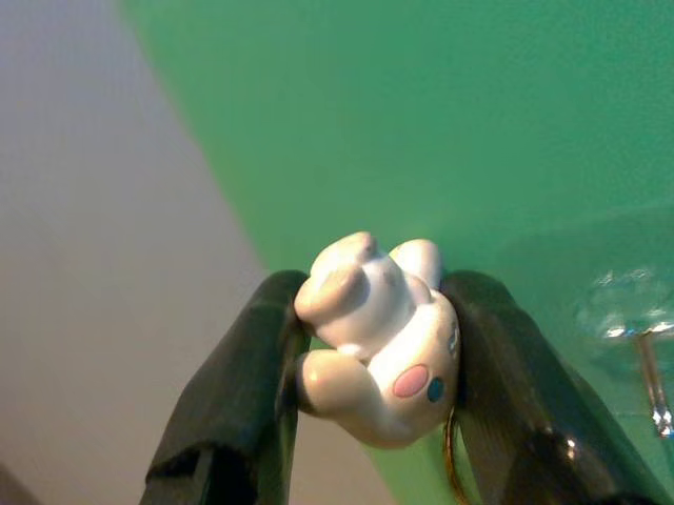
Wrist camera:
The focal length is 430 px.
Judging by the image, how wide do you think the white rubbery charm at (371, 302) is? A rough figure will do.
1 inch

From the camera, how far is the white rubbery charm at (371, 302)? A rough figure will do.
3 inches

